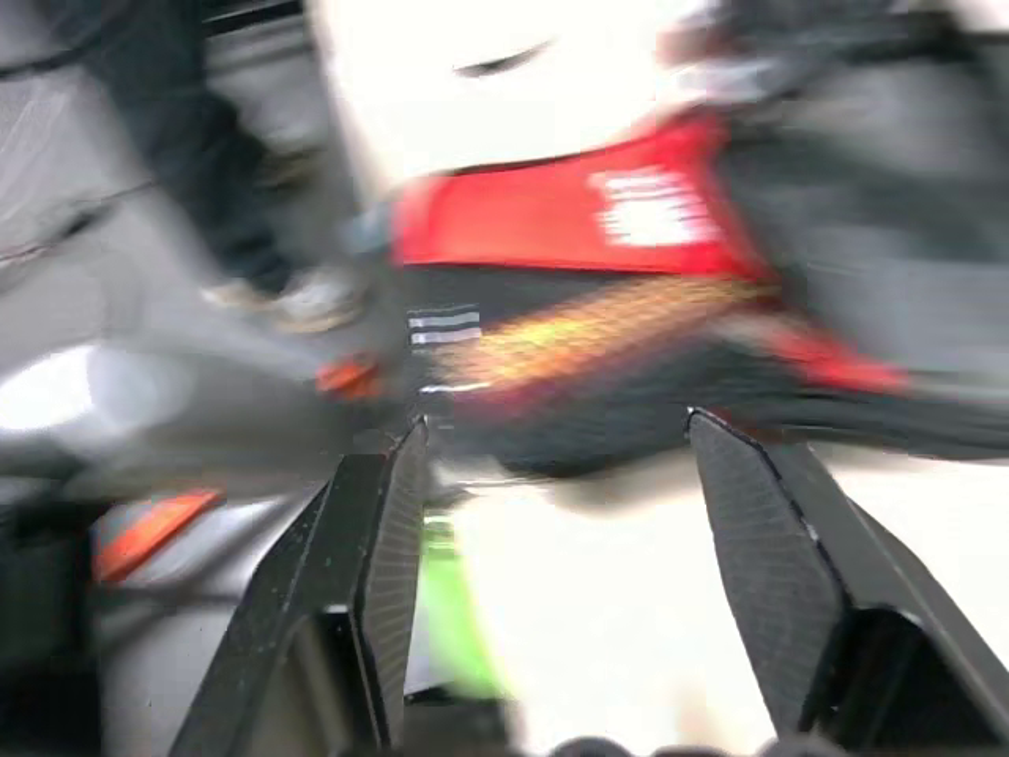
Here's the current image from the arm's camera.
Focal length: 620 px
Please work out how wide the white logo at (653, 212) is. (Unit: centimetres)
It measures about 3.6 centimetres.
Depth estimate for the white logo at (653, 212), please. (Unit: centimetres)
About 20.9 centimetres from the camera.
